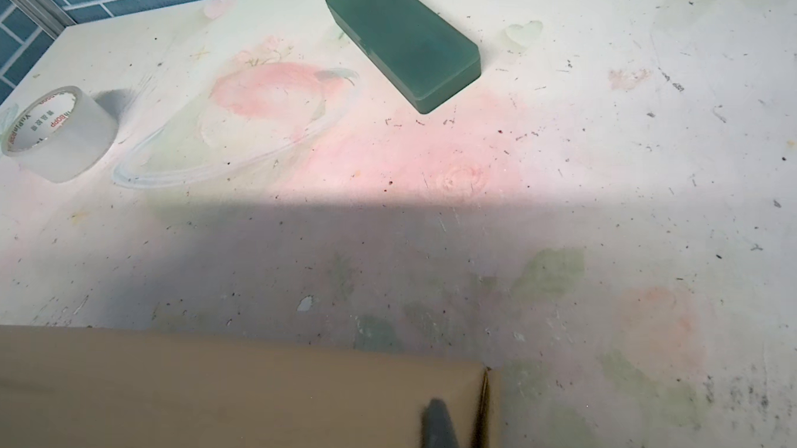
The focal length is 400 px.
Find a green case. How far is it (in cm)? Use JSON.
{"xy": [426, 57], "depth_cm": 34.9}
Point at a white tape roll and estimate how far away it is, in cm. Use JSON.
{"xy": [63, 133], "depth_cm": 40.5}
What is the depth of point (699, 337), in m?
0.21
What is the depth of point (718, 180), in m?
0.26
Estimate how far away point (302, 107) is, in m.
0.40
